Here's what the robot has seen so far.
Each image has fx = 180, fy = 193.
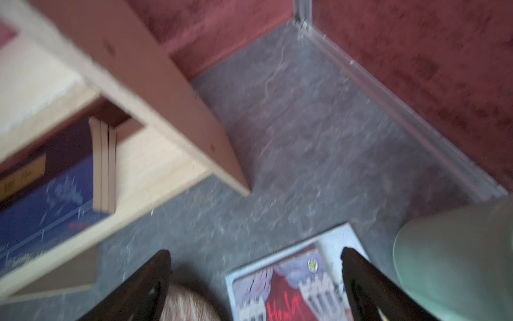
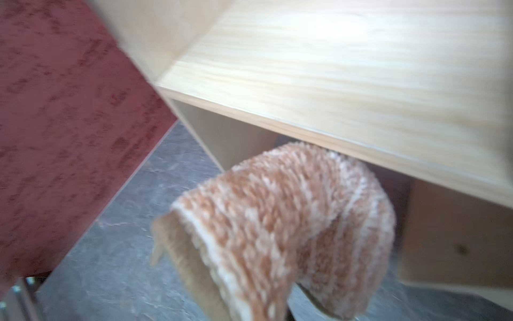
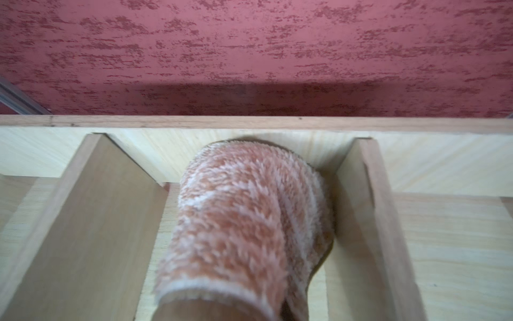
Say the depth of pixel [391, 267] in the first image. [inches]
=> about 8.6 inches
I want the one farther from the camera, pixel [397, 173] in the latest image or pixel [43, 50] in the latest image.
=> pixel [43, 50] in the latest image
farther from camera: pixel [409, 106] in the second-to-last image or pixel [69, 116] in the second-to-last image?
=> pixel [69, 116] in the second-to-last image
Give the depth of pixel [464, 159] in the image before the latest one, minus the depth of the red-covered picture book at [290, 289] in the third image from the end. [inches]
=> -6.7 inches
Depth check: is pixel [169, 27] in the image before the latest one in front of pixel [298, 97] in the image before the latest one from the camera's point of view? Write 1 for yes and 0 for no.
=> 0
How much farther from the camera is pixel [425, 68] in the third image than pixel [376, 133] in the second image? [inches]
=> 10.4 inches
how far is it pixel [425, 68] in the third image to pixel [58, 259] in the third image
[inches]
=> about 21.1 inches
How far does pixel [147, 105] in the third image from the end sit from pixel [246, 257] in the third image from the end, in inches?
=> about 9.4 inches
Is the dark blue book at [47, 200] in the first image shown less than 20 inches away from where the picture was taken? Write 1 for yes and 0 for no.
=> 1
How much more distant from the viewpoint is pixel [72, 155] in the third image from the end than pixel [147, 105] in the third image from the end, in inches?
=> about 4.5 inches
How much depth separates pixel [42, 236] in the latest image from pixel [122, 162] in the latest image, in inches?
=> about 2.0 inches
